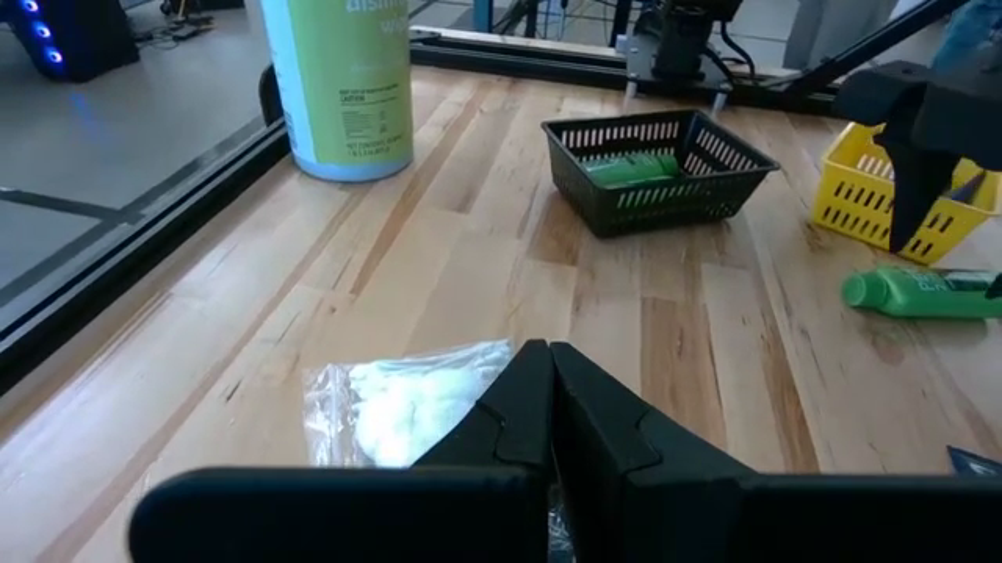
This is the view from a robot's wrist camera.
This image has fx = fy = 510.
if the fingers only open to 100 mm, is the black basket at x=694, y=197 narrow enough for them?
A) Yes
B) No
B) No
Which side of the image would the black basket at x=694, y=197 move toward on its way to the green bottle at x=941, y=294, the left or the right?
A) left
B) right
B) right
vertically in the picture, does the black basket at x=694, y=197 go down or up to reach the green bottle at x=941, y=294?
A) up
B) down
B) down
